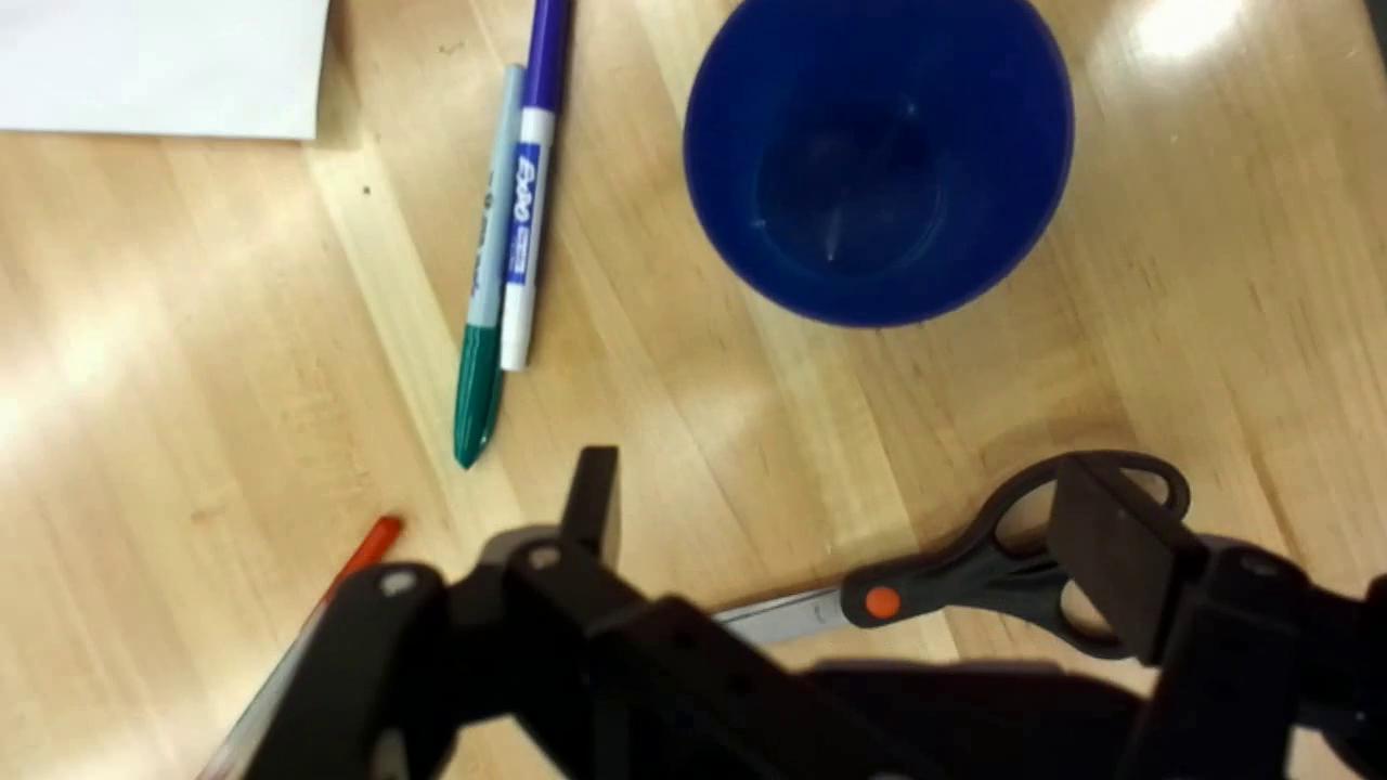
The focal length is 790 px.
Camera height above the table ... 27.4 cm
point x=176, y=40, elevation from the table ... 0.0 cm
